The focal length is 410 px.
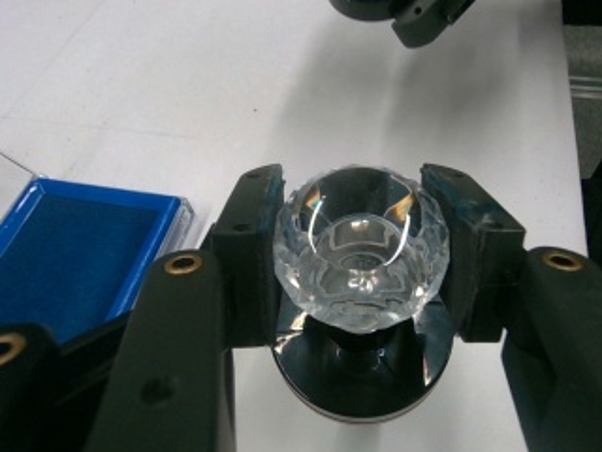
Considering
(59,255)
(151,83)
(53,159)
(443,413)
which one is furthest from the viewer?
(151,83)

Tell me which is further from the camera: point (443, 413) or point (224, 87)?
point (224, 87)

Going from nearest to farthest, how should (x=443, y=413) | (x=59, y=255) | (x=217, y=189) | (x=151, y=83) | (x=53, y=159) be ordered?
(x=443, y=413), (x=59, y=255), (x=217, y=189), (x=53, y=159), (x=151, y=83)

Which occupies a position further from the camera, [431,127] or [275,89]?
[275,89]

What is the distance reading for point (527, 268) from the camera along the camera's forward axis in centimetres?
7.4

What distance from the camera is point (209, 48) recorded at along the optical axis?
0.288 metres

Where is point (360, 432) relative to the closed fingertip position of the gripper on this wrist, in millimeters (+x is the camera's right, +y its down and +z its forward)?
(9, 82, 44)

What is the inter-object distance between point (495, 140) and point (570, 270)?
16.2 centimetres

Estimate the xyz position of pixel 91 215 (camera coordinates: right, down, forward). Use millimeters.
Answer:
(-101, -5, 206)

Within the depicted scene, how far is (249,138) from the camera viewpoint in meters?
0.238

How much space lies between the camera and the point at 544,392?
2.59 inches

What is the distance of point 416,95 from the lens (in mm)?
238

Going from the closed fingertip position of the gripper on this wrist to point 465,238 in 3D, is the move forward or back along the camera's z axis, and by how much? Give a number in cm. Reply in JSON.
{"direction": "back", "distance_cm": 2.6}

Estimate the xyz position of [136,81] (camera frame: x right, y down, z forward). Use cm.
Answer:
(-10.9, -9.6, 27.9)

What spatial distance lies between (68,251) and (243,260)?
0.150 meters

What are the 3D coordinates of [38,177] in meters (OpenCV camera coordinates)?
(-0.134, -0.025, 0.219)

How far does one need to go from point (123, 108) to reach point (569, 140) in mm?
264

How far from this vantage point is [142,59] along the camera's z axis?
291 millimetres

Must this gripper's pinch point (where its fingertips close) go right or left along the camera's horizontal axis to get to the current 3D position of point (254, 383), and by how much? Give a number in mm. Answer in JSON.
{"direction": "left", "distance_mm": 31}

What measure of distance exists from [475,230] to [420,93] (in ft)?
0.601

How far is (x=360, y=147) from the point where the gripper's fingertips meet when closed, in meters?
0.123

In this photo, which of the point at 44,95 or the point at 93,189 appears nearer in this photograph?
the point at 93,189

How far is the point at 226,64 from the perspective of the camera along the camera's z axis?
0.905 ft

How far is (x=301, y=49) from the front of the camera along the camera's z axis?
10.77 inches

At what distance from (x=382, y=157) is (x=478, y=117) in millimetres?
61

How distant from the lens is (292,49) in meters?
0.275

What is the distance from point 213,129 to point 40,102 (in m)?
0.127
